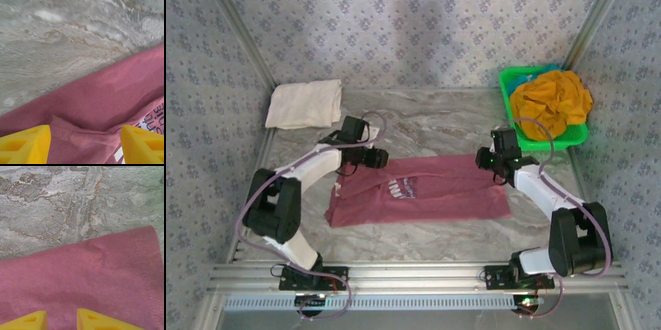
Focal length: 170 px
L/R offset to the shirt seen at (x=64, y=280) from the tips?
Right by 0.004 meters.

i need the depth for the shirt seen at (x=64, y=280)
Around 0.191 meters.

